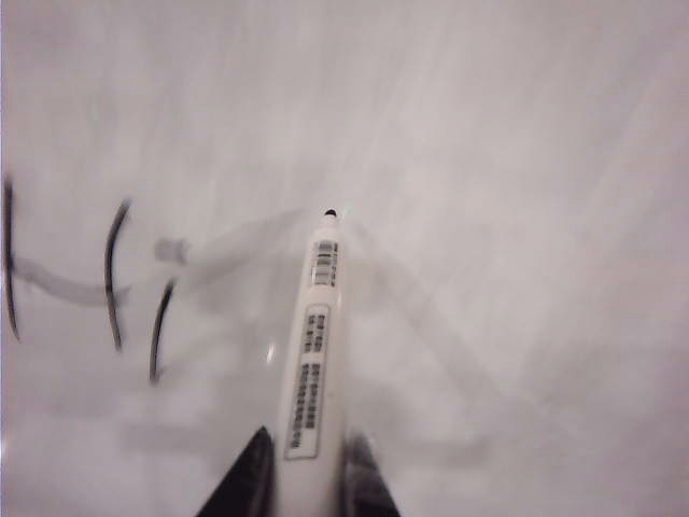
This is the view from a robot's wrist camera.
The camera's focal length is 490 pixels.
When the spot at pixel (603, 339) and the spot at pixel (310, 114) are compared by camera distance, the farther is the spot at pixel (603, 339).
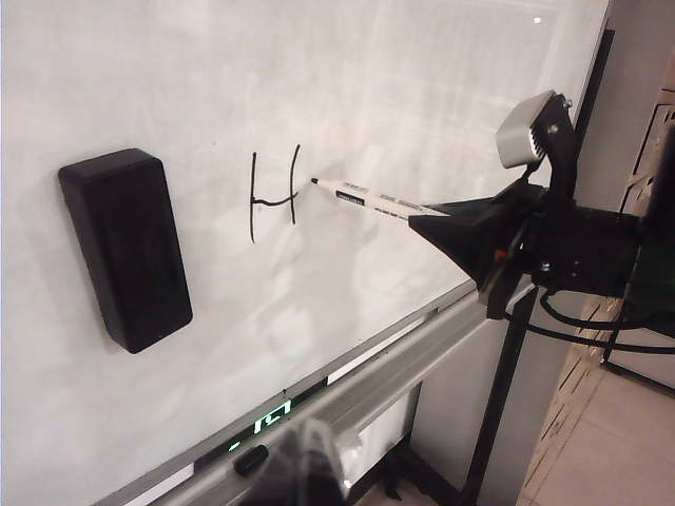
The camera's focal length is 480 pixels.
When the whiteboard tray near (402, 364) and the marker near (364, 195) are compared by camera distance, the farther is the whiteboard tray.
